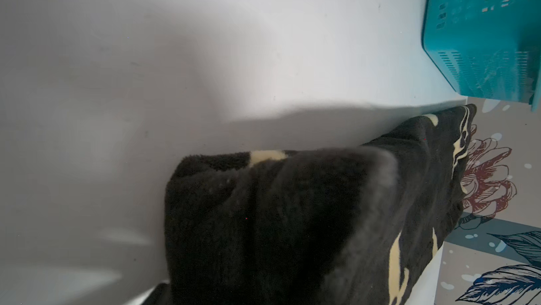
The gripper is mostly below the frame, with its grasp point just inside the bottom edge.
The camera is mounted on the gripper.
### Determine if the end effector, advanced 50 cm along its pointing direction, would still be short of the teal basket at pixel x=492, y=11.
no

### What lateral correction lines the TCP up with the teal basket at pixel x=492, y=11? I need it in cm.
right 25.4 cm

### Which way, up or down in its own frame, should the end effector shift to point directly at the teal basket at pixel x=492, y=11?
up

